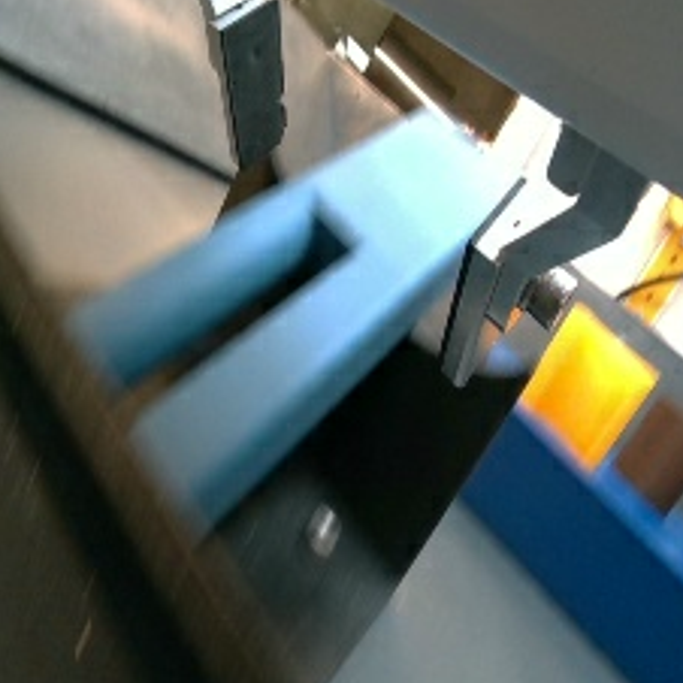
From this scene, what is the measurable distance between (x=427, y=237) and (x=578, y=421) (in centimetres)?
17.5

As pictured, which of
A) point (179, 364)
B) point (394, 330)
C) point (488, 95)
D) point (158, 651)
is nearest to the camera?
point (158, 651)

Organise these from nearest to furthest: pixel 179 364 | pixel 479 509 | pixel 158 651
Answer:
pixel 158 651
pixel 179 364
pixel 479 509

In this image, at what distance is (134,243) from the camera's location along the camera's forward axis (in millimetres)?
220

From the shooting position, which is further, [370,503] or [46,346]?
[370,503]

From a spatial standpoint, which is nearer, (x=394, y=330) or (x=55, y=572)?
(x=55, y=572)

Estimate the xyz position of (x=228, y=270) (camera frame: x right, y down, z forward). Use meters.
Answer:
(-0.031, -0.015, 0.127)

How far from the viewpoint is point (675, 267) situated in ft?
1.783

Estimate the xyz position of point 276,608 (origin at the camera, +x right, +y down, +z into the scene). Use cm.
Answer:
(-1.6, 4.8, 11.4)

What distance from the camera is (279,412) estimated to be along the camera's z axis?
10.8cm

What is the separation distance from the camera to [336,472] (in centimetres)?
16.4

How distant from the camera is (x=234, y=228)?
0.435ft

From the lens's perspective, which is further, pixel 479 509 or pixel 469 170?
pixel 479 509

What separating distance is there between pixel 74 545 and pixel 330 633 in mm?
63

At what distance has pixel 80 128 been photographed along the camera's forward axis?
0.281 meters

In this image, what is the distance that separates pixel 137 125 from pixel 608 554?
35.7cm

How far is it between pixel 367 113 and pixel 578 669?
0.553m

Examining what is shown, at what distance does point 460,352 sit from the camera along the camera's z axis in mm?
124

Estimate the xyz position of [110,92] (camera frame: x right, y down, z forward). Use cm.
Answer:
(-15.8, -12.8, 31.3)

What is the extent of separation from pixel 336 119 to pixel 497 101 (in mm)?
2609

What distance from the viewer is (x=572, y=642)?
0.232 metres

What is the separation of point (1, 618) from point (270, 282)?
0.087m

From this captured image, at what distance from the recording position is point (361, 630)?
0.428 feet
